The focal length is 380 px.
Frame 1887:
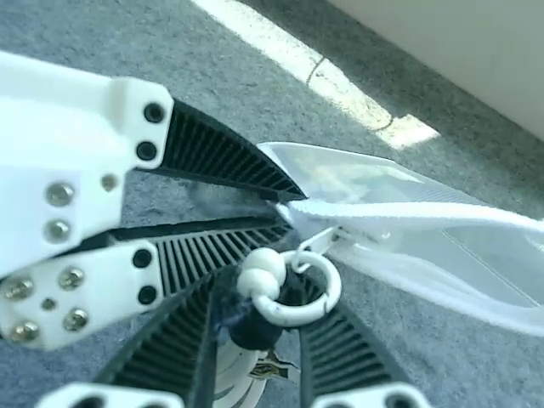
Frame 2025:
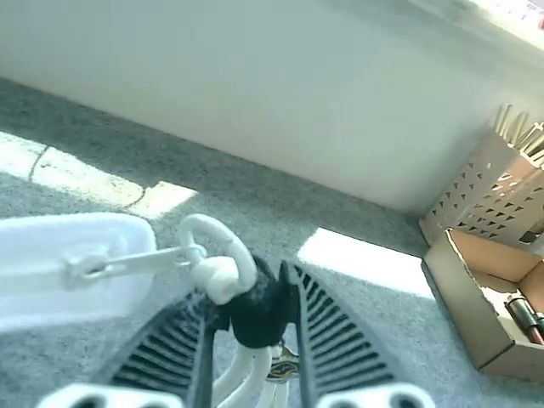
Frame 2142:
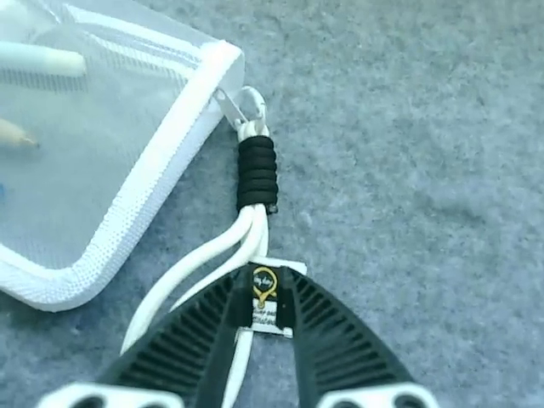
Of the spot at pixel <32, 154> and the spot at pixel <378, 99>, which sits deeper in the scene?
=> spot at pixel <378, 99>
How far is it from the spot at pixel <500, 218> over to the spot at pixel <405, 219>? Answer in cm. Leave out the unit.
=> 4.5
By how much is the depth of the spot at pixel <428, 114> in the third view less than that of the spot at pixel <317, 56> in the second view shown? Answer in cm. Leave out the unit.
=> 29.8
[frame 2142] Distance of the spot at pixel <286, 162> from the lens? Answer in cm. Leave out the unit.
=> 17.5
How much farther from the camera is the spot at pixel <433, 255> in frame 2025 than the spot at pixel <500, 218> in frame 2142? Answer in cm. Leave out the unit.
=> 37.4
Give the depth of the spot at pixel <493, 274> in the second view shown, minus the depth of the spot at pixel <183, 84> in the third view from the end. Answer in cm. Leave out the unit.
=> 28.5
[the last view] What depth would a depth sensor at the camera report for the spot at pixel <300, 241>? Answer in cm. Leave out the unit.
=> 16.3
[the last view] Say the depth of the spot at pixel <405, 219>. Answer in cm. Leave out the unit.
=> 17.1
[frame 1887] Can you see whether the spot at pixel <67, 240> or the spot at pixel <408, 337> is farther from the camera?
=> spot at pixel <408, 337>
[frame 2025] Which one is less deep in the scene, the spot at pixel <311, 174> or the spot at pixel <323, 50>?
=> spot at pixel <323, 50>
